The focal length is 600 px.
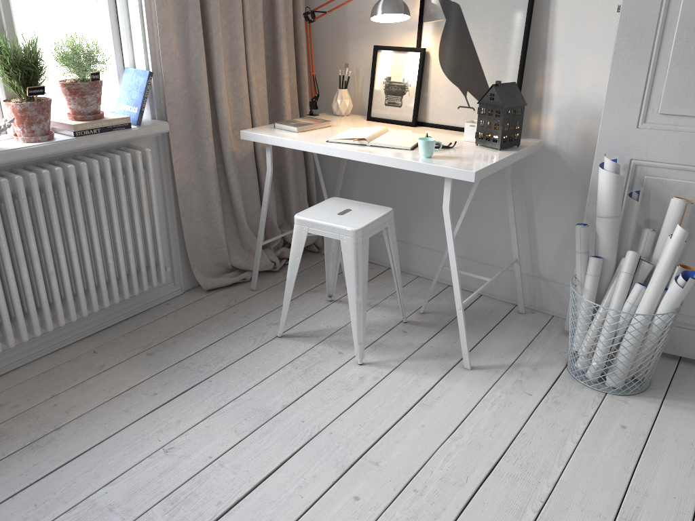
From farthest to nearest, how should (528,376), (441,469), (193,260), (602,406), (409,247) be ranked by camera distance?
(409,247) > (193,260) > (528,376) > (602,406) > (441,469)

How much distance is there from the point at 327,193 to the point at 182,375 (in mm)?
1405

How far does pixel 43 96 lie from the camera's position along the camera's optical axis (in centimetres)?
227

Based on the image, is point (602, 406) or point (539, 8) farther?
point (539, 8)

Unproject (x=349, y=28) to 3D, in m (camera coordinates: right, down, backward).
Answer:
(0.01, -1.10, -2.88)

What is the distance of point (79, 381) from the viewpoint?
7.22ft

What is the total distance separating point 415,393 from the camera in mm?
2160

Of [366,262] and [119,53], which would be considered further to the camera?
[119,53]

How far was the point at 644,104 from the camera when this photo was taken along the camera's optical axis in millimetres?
2115

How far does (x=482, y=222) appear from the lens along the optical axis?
2785 mm

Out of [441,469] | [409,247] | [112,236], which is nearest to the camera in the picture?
[441,469]

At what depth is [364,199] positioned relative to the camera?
10.3 ft

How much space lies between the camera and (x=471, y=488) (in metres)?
1.74

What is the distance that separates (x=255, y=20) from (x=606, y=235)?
1759mm

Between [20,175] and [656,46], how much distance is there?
2.22 m

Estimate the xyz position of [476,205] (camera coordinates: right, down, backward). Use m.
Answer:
(0.60, -0.25, -2.78)

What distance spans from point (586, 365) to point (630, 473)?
45cm

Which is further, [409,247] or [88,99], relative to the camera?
[409,247]

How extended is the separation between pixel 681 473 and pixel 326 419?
1097mm

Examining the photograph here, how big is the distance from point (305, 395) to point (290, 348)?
1.07 ft

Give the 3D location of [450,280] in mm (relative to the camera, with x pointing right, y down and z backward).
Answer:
(511, 110, -2992)

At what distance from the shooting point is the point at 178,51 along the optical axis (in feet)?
8.07

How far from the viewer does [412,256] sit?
10.1ft
